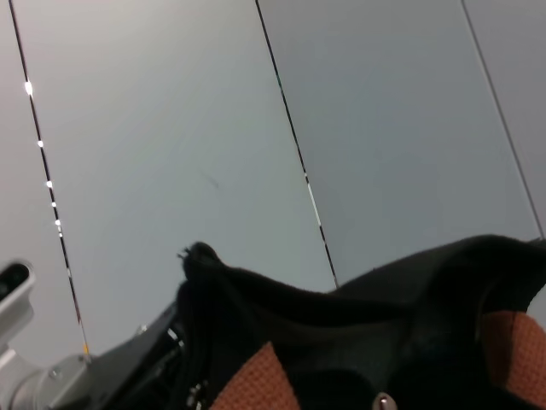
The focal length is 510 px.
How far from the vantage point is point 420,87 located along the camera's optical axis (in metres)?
0.673

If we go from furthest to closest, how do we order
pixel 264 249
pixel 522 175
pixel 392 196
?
pixel 264 249
pixel 392 196
pixel 522 175

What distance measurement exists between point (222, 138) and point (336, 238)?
26.2cm

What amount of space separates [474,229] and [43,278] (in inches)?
22.88

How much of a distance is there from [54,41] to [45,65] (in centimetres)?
4.4

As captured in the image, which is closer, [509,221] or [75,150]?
[509,221]

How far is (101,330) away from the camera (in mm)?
745

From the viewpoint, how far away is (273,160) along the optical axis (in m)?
0.920

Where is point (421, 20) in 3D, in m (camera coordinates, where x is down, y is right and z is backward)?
(-0.233, 0.179, -0.655)

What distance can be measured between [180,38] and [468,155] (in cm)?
53.5

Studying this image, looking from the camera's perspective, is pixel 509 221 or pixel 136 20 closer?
pixel 509 221

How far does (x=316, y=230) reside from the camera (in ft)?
3.036

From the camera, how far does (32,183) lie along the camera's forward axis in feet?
2.463

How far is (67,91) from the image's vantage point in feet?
2.627

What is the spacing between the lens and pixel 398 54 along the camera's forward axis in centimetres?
69.7

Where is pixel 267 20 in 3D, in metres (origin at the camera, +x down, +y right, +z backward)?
(-0.348, -0.021, -0.973)

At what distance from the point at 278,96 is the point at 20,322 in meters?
0.688

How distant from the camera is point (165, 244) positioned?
31.76 inches

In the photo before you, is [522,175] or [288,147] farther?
[288,147]

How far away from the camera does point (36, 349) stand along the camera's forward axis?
708mm

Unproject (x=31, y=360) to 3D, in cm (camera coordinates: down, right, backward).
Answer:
(20.8, -33.3, -70.4)

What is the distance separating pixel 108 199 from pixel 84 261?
0.326ft

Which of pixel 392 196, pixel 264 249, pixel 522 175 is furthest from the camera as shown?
pixel 264 249
